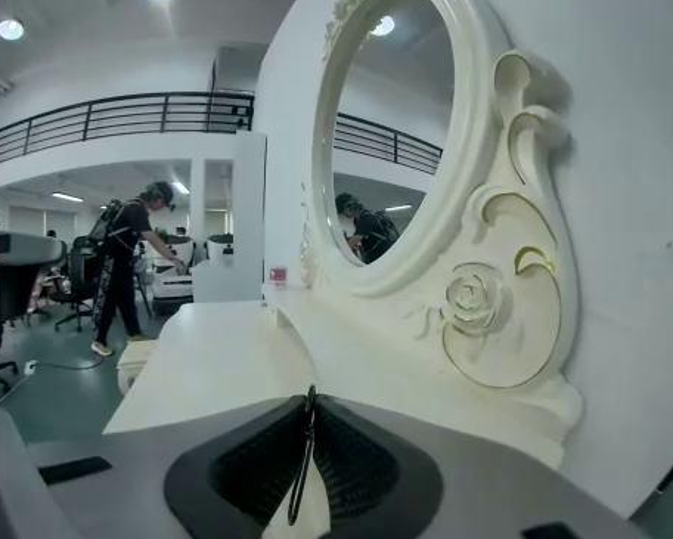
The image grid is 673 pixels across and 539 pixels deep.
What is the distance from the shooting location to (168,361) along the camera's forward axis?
350 millimetres

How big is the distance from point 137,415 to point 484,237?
46.8 cm

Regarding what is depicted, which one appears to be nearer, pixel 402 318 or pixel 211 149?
pixel 402 318

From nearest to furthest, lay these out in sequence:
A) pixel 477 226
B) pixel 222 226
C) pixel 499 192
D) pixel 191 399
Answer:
pixel 499 192
pixel 477 226
pixel 191 399
pixel 222 226

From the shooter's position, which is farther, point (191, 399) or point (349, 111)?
point (349, 111)

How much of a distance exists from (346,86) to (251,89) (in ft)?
16.07

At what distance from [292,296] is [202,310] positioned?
0.37m

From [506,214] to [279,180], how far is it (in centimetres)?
128.5

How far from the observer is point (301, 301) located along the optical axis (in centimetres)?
52.6

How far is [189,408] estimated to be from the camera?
0.24 m

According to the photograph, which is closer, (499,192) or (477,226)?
(499,192)

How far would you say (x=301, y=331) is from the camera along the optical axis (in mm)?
351

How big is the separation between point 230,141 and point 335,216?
360.9 centimetres

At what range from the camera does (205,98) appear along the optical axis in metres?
2.99

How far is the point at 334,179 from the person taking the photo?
570mm

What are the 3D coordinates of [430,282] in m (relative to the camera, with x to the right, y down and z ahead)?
(0.109, 0.015, 0.251)

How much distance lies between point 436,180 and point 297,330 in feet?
0.96

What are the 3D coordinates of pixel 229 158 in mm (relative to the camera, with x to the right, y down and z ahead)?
(-1673, -1805, 3133)

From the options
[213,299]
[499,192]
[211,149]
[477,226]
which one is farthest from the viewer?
[211,149]

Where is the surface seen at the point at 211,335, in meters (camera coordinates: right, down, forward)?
(-0.313, 0.167, 0.494)

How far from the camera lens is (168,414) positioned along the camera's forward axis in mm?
220

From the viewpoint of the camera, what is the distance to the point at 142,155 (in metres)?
2.58

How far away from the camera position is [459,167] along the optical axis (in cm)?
20.0
